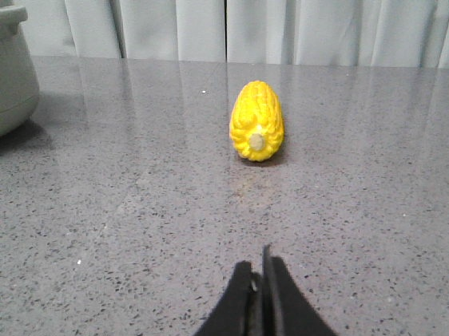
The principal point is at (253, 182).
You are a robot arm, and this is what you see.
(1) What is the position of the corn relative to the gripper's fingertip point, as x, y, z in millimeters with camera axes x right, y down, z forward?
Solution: (0, -84, 220)
